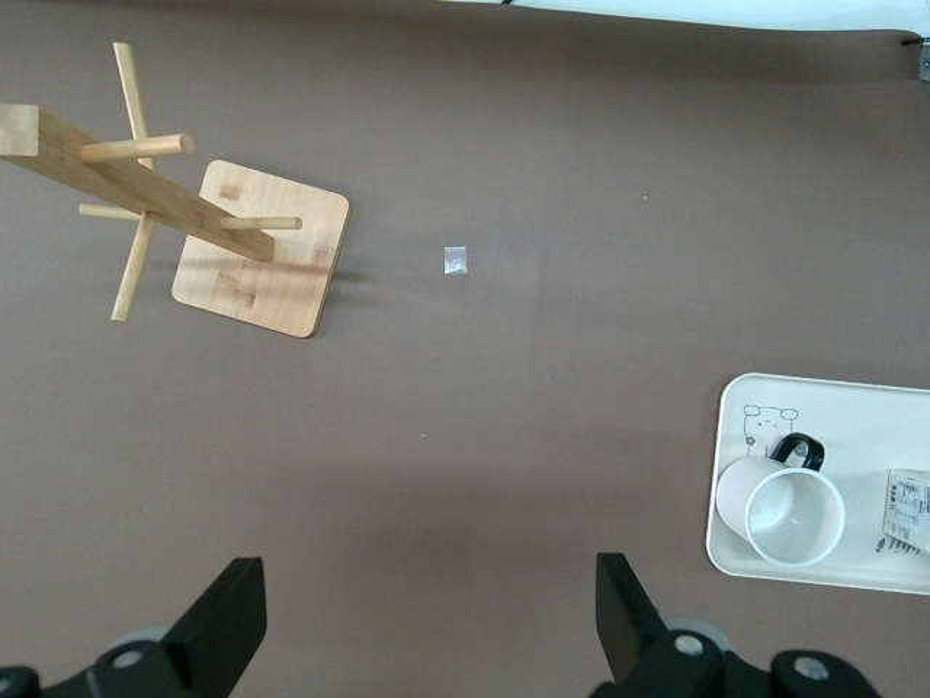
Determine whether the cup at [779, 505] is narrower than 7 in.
Yes.
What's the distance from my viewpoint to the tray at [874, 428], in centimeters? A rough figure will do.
I'd estimate 61 cm.
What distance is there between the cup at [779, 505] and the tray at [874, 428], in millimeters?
139 mm
